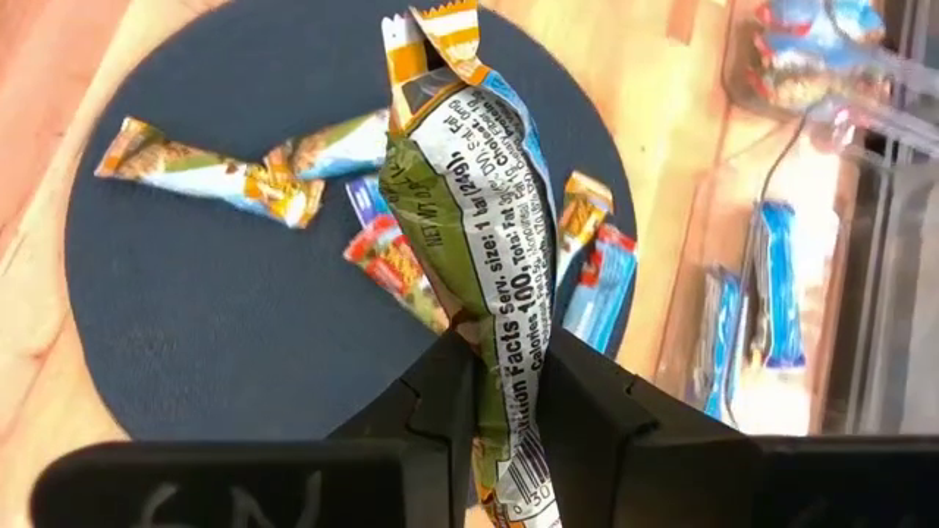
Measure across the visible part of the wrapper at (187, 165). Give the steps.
Physical span ≈ 13.2 cm
Endpoints: (111, 146), (321, 201)
Span in pixels = sqrt((321 - 111)^2 + (201 - 146)^2) = 217 px
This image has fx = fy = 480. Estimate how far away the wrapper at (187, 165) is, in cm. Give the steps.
Distance = focal length * physical span / span in pixels = 480 * 13.2 / 217 = 29.2 cm
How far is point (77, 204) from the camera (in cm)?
29.0
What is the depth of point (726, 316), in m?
0.346
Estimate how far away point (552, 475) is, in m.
0.089
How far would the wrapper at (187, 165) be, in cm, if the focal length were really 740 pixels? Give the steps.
Distance = focal length * physical span / span in pixels = 740 * 13.2 / 217 = 45.0 cm
